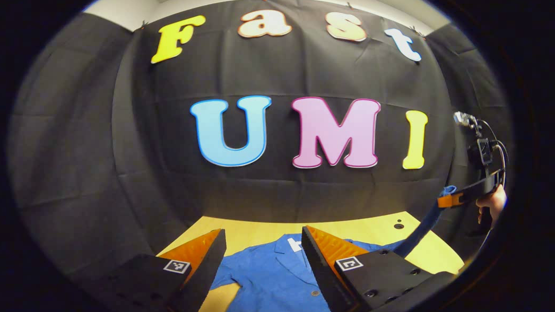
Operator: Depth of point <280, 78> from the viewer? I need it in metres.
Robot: I'd say 0.603 metres.
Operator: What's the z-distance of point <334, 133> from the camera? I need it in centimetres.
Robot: That's 63.9 centimetres.
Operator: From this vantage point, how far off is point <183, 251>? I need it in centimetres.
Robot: It's about 8.8 centimetres away.
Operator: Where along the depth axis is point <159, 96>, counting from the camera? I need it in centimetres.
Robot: Maybe 59.8 centimetres.
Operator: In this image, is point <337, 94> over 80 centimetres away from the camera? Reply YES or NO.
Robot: NO
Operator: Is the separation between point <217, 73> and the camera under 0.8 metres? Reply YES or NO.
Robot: YES
